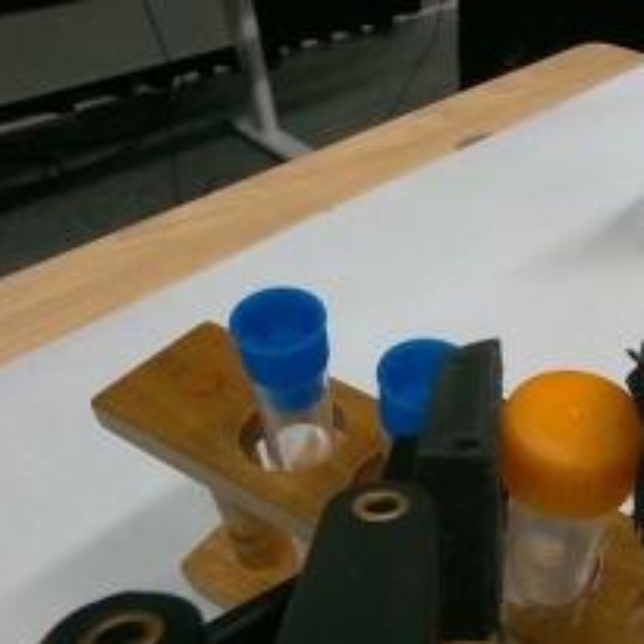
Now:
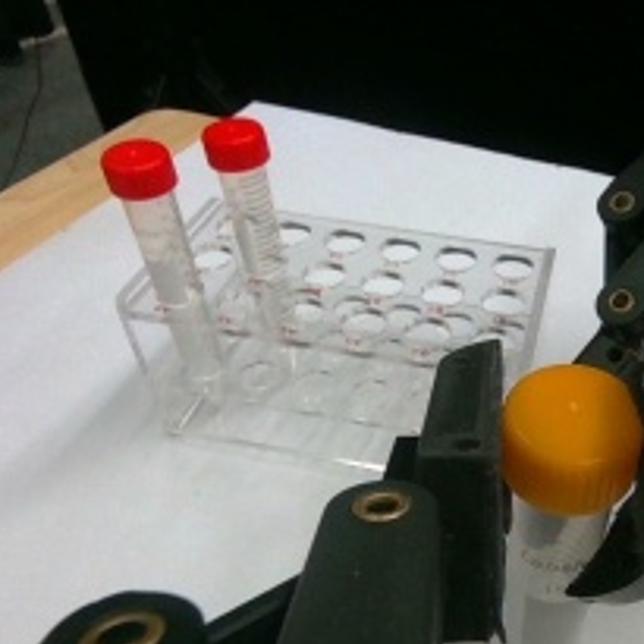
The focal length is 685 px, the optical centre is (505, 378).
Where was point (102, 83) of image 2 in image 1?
[472, 48]
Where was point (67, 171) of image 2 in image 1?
[531, 75]
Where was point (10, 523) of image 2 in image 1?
[554, 283]
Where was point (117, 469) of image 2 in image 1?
[627, 268]
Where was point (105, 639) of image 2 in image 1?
on the gripper
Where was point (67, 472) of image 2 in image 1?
[588, 262]
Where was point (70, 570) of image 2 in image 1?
[603, 322]
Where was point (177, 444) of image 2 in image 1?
out of view
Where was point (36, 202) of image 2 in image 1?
[511, 93]
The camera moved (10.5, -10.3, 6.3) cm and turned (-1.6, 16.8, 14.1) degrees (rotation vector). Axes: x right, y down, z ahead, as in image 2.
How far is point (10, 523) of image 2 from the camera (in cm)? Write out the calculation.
Match in image 1: (554, 283)
Lens distortion: small
Without the rotation = (554, 283) rotated by (1.6, -16.8, -14.1) degrees = (324, 276)
Parallax in x = 324 − 10 = 314 px
Pixels from centre = 324 − 505 = -181 px
Depth = (focal length × move right − pixels from centre × move ahead) ÷ parallax = (685 × 10.5 − (-181) × 6.3) ÷ 314 = (7192.5 − (-1140.3)) ÷ 314 = 8332.8 ÷ 314 = 26.5 cm
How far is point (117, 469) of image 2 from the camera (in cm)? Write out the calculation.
Match in image 1: (627, 268)
Lens distortion: small
Without the rotation = (627, 268) rotated by (1.6, -16.8, -14.1) degrees = (394, 247)
Parallax in x = 394 − 117 = 277 px
Pixels from centre = 394 − 505 = -111 px
Depth = (focal length × move right − pixels from centre × move ahead) ÷ parallax = (685 × 10.5 − (-111) × 6.3) ÷ 277 = (7192.5 − (-699.3)) ÷ 277 = 7891.8 ÷ 277 = 28.5 cm
